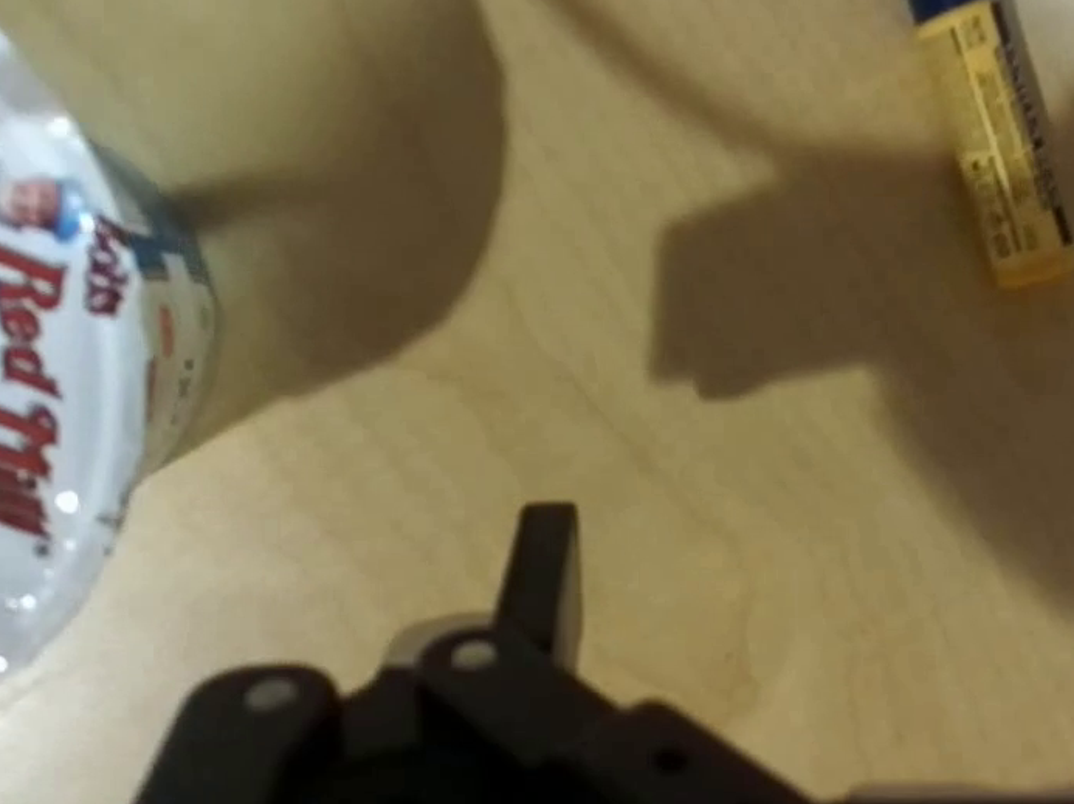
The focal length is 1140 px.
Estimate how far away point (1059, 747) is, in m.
0.249
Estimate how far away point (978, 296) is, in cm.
23.0
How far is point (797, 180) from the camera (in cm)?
22.1
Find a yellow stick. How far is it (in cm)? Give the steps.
Pixel: (997, 124)
Opposite edges: (945, 116), (1038, 86)
Size in the image = √((1038 − 945)² + (116 − 86)²) = 98 px
Physical size ≈ 1.8 cm
Distance from the camera = focal length × physical size / size in the image = 1140 × 1.8 / 98 = 20.9 cm
